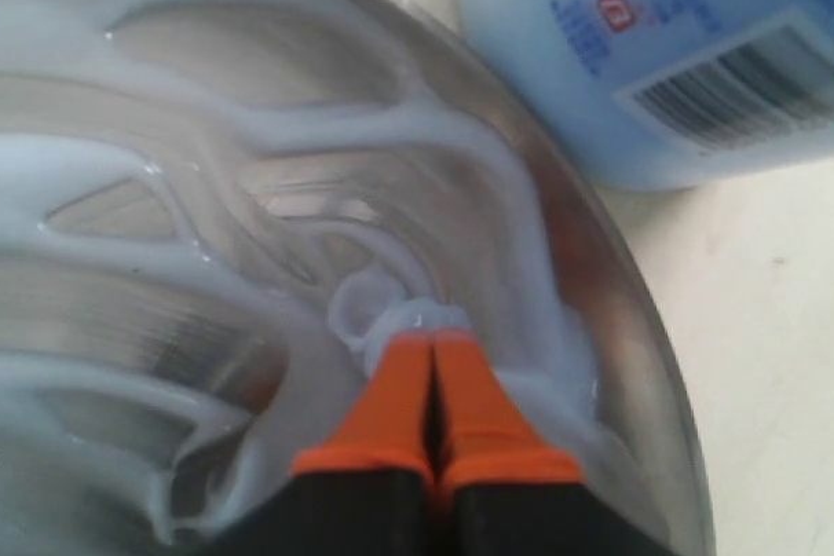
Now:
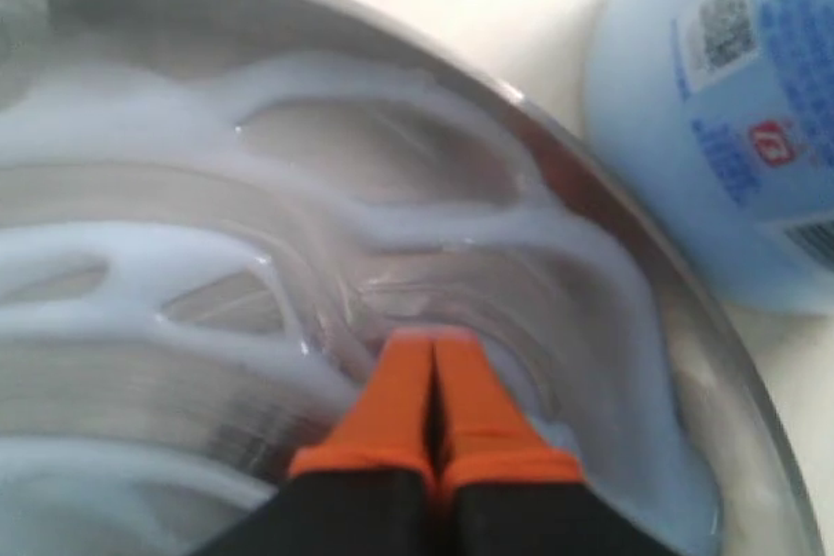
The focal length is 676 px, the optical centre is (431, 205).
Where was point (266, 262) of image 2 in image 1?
[151, 169]
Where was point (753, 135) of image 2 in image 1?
[600, 4]
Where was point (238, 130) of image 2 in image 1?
[109, 36]
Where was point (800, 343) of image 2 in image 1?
[665, 221]
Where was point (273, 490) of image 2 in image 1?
[176, 388]
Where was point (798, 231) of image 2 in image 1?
[645, 94]
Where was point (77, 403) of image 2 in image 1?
out of view
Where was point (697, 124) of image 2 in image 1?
[554, 3]
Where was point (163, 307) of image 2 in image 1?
[45, 218]
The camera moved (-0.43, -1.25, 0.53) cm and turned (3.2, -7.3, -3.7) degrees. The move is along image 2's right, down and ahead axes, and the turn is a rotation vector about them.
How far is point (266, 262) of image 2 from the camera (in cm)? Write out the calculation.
Same point in image 1: (151, 169)
Lens distortion: small
Without the rotation = (151, 169) rotated by (-3.2, 7.3, 3.7) degrees = (249, 193)
Disparity in y = 193 - 262 = -69 px
Pixels from centre = 193 - 205 = -12 px
Depth = (focal length × move down - pixels from centre × move ahead) / disparity = (676 × (-1.25) - (-12) × 0.53) / (-69) = (-845 - (-6.36)) / (-69) = -838.64 / (-69) = 12.2 cm
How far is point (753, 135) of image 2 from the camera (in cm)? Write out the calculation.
Same point in image 1: (600, 4)
Lens distortion: small
Without the rotation = (600, 4) rotated by (-3.2, 7.3, 3.7) degrees = (704, 51)
Disparity in y = 51 - 135 = -84 px
Pixels from centre = 51 - 205 = -154 px
Depth = (focal length × move down - pixels from centre × move ahead) / disparity = (676 × (-1.25) - (-154) × 0.53) / (-84) = (-845 - (-81.62)) / (-84) = -763.38 / (-84) = 9.1 cm
